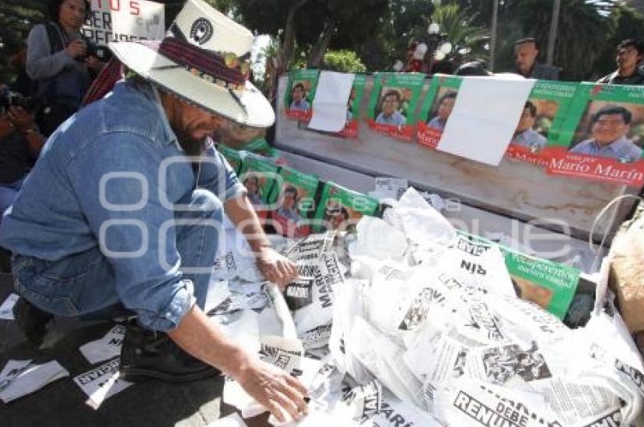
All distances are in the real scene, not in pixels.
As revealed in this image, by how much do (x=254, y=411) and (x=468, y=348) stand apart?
68cm

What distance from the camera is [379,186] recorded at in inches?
105

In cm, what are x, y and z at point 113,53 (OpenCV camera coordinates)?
(-53, -41, 114)

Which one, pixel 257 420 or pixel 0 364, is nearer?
pixel 257 420

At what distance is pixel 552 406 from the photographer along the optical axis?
1226 millimetres

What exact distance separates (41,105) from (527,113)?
2.79 m

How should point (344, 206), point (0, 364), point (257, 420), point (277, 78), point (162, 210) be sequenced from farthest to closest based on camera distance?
point (277, 78) → point (344, 206) → point (0, 364) → point (257, 420) → point (162, 210)

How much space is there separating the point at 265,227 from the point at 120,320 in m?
1.20

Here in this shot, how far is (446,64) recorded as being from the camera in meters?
4.28

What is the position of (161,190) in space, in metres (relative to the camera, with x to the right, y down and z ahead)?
(-0.39, -0.06, 1.07)

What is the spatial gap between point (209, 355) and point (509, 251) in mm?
1230

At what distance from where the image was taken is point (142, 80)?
1.18 meters

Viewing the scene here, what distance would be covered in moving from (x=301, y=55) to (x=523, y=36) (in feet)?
52.9

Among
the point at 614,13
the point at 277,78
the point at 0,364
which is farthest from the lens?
the point at 614,13

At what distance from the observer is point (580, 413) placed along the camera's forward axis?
3.91 ft

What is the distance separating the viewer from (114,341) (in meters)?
1.69

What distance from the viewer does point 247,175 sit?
3.03 metres

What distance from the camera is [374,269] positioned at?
1772 mm

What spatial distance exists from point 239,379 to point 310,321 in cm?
68

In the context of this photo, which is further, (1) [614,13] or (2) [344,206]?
(1) [614,13]

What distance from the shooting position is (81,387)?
4.82 feet

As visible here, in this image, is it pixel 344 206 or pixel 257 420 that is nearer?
pixel 257 420

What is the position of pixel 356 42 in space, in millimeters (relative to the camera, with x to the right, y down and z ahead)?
(943, -4675, 12156)
